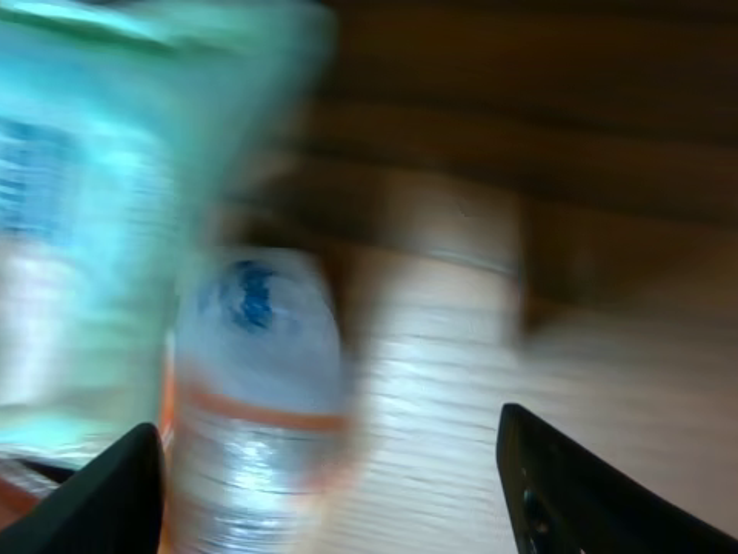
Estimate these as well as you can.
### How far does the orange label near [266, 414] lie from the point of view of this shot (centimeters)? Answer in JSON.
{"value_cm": 9.8}

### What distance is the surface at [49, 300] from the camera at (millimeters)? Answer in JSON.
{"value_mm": 112}

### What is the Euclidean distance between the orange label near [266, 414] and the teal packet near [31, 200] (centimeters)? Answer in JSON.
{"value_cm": 6.9}

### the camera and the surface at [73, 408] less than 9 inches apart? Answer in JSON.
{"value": true}

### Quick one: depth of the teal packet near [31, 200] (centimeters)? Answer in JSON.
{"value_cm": 10.2}

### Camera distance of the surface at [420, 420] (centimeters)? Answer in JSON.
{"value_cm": 12.5}

